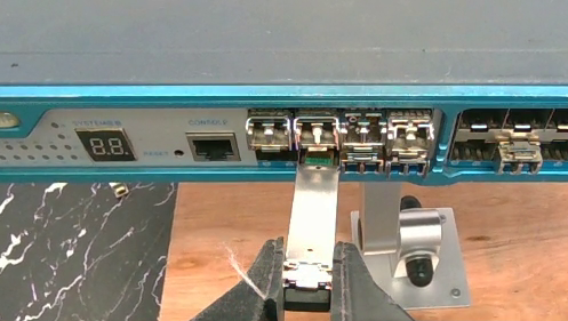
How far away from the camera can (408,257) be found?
1.293 ft

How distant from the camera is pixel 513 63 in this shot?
0.148 metres

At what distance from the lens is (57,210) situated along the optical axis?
0.514 m

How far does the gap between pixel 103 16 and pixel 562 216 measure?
17.59 inches

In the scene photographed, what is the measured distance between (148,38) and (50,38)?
0.032 m

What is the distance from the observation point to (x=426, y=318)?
0.409m

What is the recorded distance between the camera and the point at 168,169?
0.179m

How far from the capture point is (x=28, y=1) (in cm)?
19.0

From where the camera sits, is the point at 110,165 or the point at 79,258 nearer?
the point at 110,165

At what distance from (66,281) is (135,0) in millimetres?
360

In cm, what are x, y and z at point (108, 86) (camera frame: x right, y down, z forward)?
(-5.1, -2.2, 15.4)

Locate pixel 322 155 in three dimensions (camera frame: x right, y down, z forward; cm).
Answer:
(1.3, -0.1, 15.8)

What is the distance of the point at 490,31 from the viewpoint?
15.9 centimetres

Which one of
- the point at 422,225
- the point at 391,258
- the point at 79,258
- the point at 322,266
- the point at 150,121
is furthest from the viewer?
the point at 79,258

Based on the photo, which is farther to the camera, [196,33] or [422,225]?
[422,225]

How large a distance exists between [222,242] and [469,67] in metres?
0.354

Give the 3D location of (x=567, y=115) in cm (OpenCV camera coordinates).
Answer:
(9.1, -1.5, 15.2)

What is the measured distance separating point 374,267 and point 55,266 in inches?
11.64

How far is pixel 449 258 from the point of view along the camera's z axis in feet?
1.435

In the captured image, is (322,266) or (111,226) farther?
(111,226)

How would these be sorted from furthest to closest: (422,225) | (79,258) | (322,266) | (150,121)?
(79,258) → (422,225) → (150,121) → (322,266)

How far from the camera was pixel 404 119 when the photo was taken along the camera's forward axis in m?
0.146

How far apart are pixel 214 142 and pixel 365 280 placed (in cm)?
8.1
